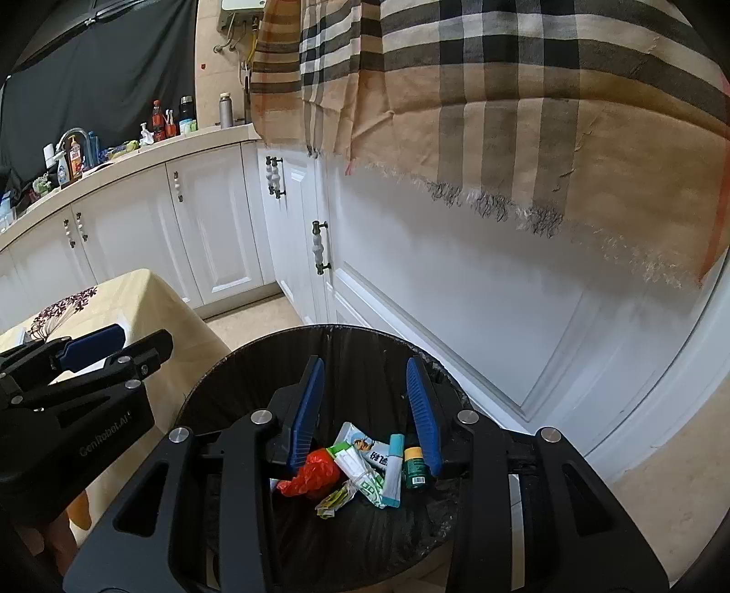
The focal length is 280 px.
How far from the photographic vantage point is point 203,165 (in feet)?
2.67

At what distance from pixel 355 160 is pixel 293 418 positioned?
0.811 feet

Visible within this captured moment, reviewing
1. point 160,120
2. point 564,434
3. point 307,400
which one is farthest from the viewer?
point 160,120

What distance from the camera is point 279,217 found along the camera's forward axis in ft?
2.79

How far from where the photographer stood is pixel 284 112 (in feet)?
1.26

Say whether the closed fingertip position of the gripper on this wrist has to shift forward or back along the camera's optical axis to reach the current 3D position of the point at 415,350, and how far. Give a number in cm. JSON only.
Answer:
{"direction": "forward", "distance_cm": 15.2}

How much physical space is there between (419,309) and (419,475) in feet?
0.69

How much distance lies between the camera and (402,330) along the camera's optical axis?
0.42 meters

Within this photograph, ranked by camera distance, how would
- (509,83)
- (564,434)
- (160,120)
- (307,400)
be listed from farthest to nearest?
(160,120) > (564,434) > (509,83) > (307,400)

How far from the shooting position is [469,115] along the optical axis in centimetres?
15.3

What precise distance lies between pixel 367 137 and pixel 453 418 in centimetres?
24.6

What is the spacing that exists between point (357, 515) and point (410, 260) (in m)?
0.30

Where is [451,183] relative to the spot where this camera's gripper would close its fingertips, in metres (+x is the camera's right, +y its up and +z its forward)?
(0.062, 0.119, 0.063)

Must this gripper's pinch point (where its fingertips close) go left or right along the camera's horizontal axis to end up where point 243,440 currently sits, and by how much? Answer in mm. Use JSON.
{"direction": "left", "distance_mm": 35}

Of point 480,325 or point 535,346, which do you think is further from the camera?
point 480,325

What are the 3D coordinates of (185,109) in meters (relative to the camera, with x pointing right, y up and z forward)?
(-0.974, 0.990, 1.028)

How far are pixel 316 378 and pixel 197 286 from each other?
1.17 metres

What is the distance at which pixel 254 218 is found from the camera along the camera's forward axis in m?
1.04

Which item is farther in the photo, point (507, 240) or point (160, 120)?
point (160, 120)

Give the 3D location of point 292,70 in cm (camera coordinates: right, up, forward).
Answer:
(-12.4, 37.4, 34.7)

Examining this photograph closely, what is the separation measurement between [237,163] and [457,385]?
3.364 ft

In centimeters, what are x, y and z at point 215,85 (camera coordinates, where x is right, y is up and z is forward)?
(-79.4, 109.9, 101.0)

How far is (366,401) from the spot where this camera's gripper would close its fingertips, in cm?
20.0

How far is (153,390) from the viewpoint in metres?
0.19

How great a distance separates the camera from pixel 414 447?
0.28 m

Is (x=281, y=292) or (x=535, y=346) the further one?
(x=281, y=292)

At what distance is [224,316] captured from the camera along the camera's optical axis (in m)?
1.17
